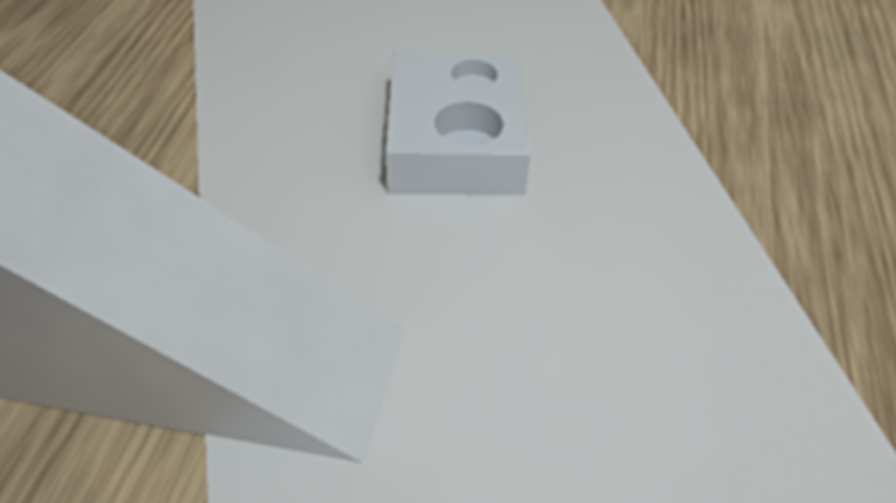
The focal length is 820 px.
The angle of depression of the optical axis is 48 deg.
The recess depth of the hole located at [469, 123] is 1.7 centimeters.
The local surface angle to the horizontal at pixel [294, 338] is 38 deg.
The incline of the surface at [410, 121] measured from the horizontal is 0 deg.
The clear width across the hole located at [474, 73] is 2.3 centimeters.
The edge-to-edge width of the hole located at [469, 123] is 3.2 centimeters.
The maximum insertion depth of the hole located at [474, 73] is 0.9 centimeters.
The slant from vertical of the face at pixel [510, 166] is 0 deg.
